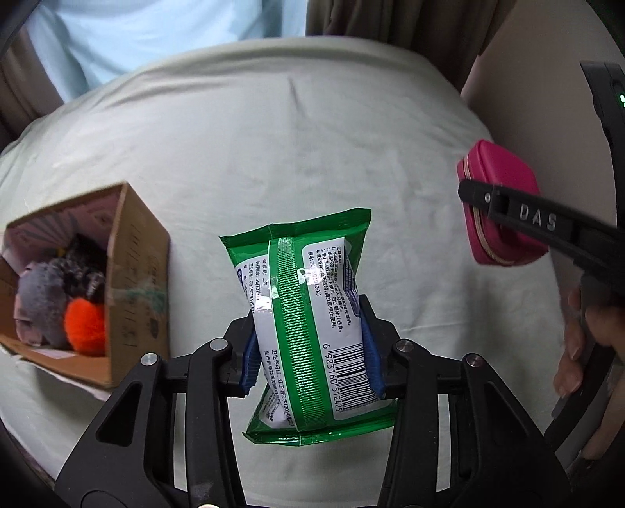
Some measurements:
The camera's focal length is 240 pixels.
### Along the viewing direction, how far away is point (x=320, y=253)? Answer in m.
In camera coordinates, point (x=320, y=253) has a depth of 0.098 metres.

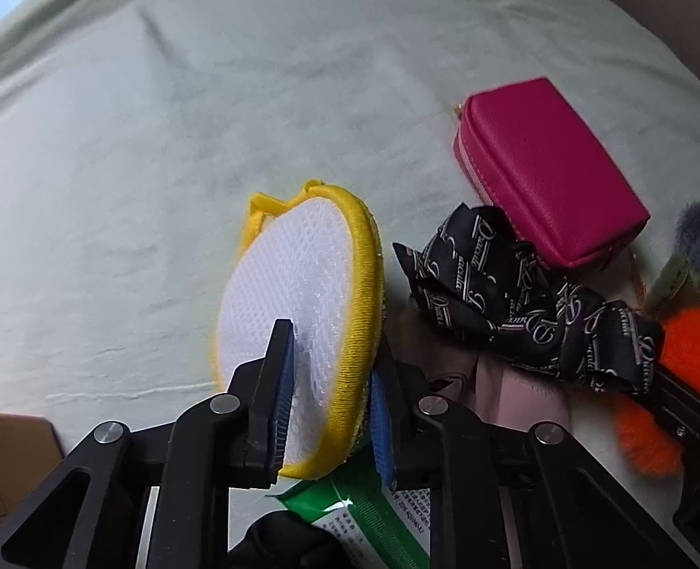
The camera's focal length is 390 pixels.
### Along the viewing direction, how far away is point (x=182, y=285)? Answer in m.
In camera coordinates, point (x=182, y=285) has a depth of 0.166 metres.

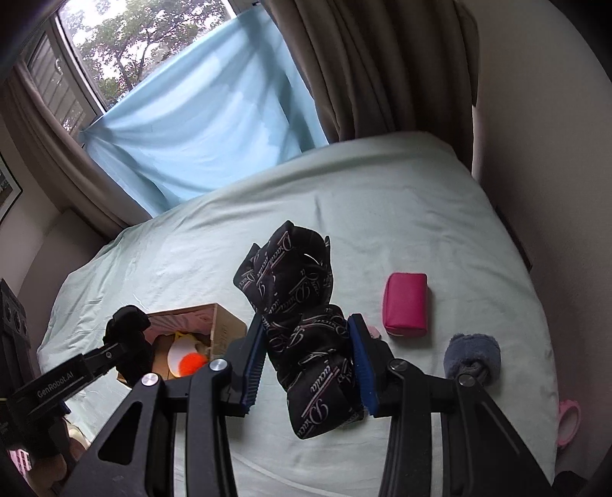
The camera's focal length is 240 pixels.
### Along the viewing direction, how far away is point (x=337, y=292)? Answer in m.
In camera coordinates, point (x=337, y=292) has a depth of 0.399 metres.

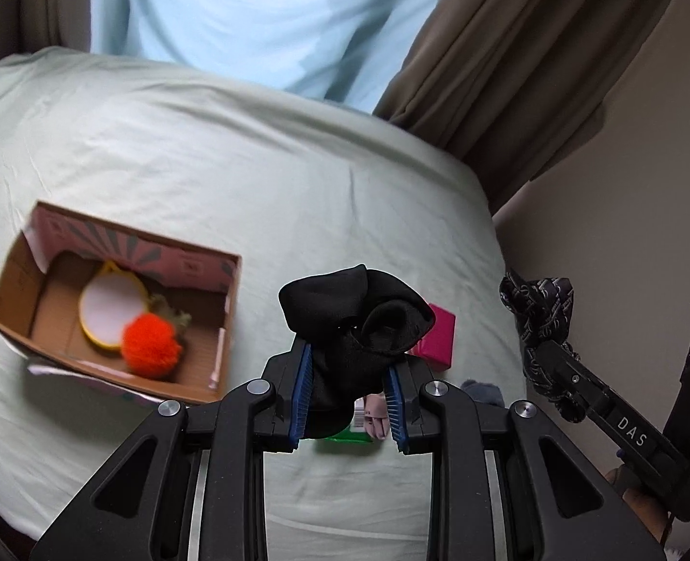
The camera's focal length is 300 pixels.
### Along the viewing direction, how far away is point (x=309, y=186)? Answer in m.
In camera coordinates, point (x=309, y=186) has a depth of 0.526 metres.

